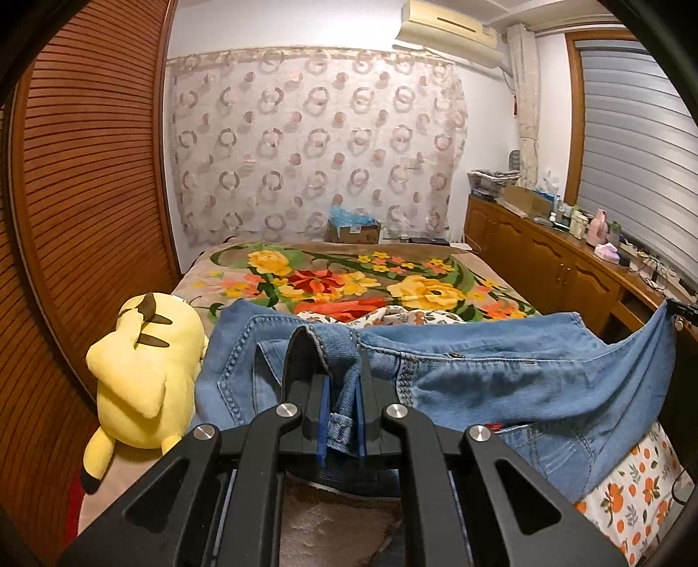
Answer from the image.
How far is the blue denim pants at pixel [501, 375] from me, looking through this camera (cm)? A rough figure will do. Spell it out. seventeen centimetres
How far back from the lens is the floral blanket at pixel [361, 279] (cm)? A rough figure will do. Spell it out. one hundred one centimetres
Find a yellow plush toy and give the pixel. [144, 371]
